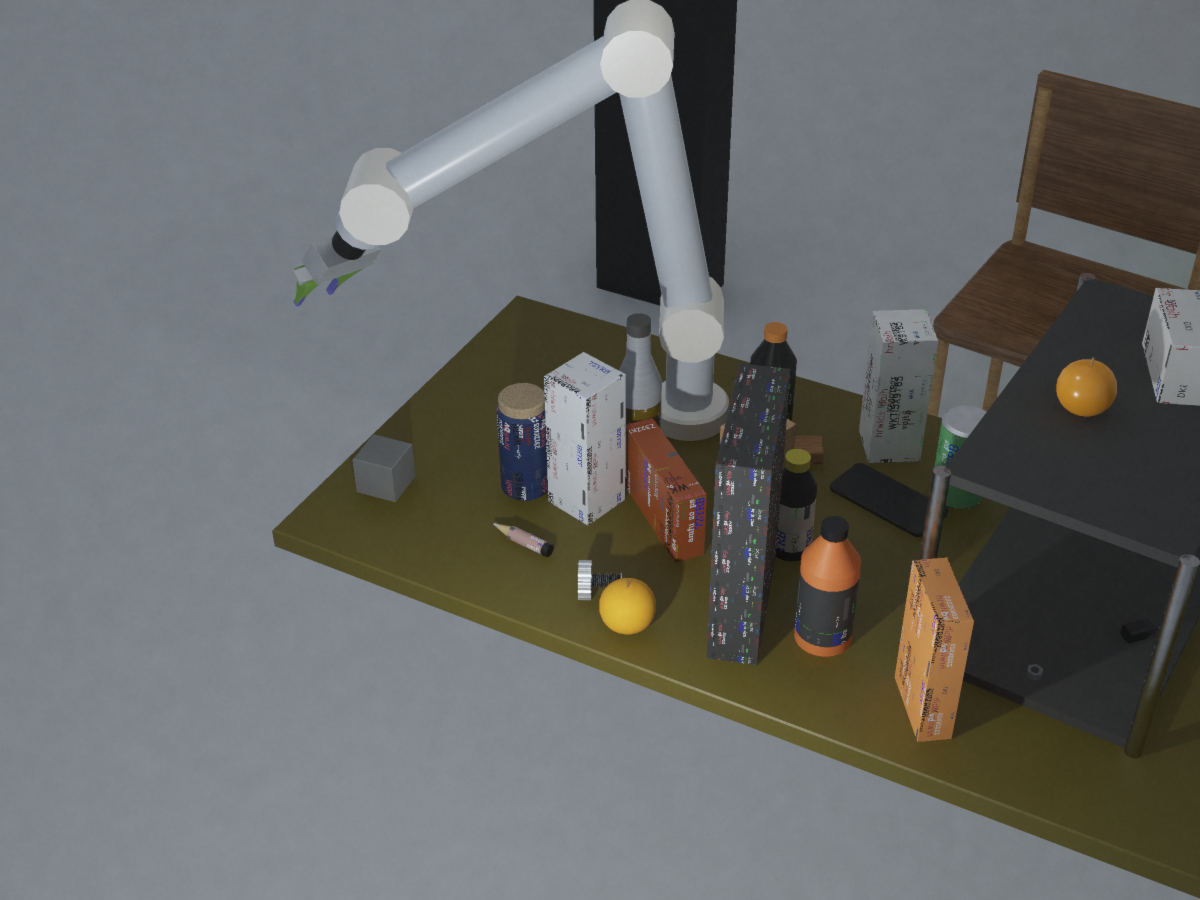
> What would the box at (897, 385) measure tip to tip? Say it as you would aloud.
twenty-one centimetres
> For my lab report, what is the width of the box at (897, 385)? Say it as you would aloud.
eight centimetres
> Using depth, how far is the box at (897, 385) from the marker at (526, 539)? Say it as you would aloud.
fifty-one centimetres
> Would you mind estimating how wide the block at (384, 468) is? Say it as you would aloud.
nine centimetres
